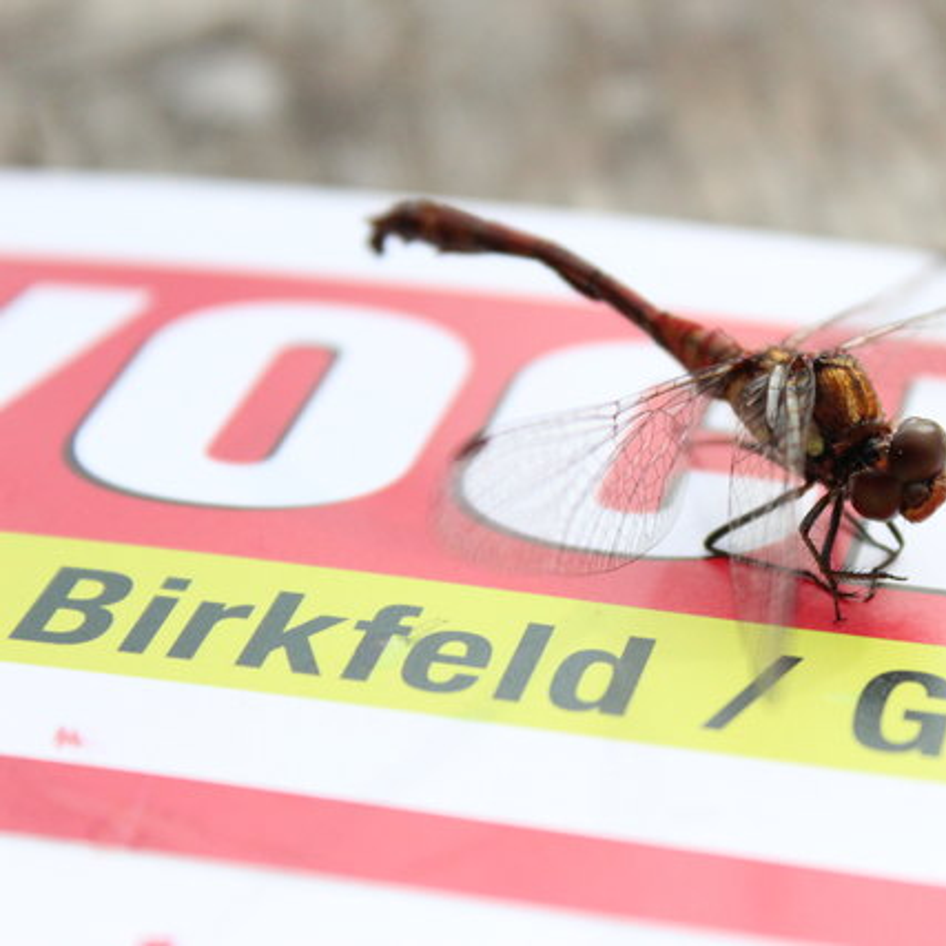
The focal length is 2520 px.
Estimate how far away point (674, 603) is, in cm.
13.6
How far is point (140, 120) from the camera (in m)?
0.182
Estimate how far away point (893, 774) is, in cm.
12.6
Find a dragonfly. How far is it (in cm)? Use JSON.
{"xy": [663, 419], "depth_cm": 13.9}
